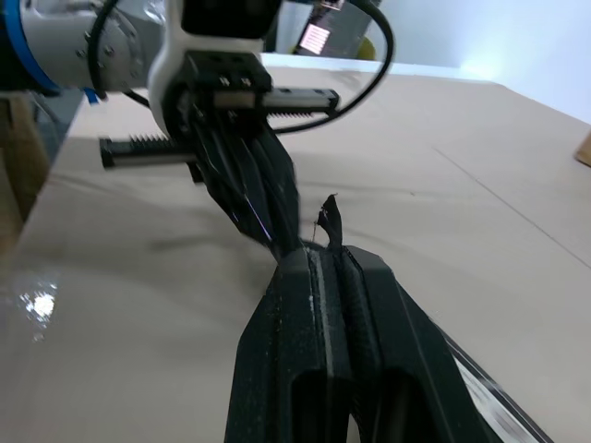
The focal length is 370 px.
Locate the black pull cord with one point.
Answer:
[331,217]

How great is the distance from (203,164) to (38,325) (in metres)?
0.121

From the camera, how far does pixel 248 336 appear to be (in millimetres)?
66

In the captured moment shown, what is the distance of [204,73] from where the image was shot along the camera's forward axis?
0.530 ft

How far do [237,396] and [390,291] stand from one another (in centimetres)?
3.3

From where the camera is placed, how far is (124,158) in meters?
0.167

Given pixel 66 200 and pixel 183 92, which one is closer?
pixel 183 92

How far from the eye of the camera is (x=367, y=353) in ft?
0.197

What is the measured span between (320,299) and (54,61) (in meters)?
0.241

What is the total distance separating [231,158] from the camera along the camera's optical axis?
0.534 ft

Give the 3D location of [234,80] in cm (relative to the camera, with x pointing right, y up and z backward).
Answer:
(-2.5, 6.2, -16.4)

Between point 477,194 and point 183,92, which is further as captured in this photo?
point 477,194

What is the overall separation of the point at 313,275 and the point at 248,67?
0.432 feet

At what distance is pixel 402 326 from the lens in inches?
2.49

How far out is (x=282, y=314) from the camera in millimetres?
65

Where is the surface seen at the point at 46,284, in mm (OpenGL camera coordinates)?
(-140, -38, -207)

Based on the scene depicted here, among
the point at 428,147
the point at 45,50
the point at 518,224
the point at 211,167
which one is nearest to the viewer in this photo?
the point at 211,167

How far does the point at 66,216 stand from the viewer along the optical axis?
10.11 inches
